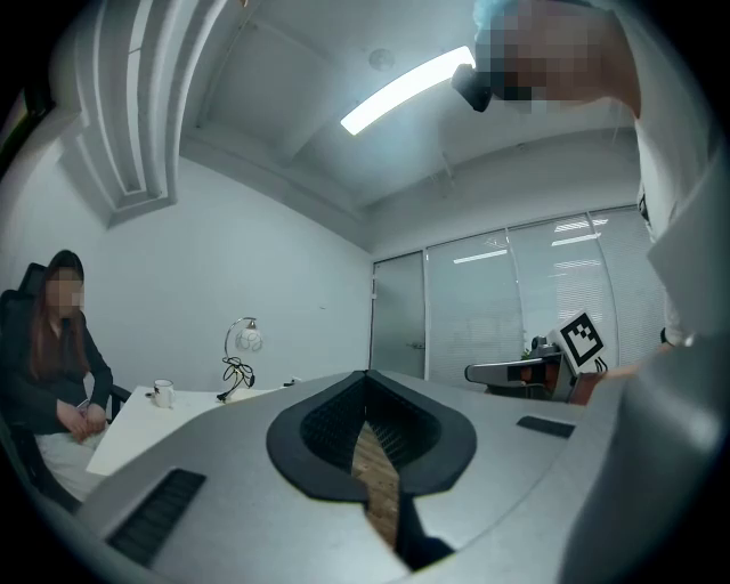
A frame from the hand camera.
Question: What's the camera depth reading for the spot at (x=290, y=273)?
Answer: The camera is 1.82 m from the spot at (x=290, y=273).

Question: How far is the spot at (x=345, y=160) from me, looking through this camera?
Answer: 2.18 m.

Question: Has the spot at (x=225, y=264) got more than 0.74 m of space between it and the camera? Yes or no?
Answer: yes

Question: quick q: the spot at (x=367, y=416) farther from cam than the spot at (x=382, y=142)? Yes or no?
Answer: no

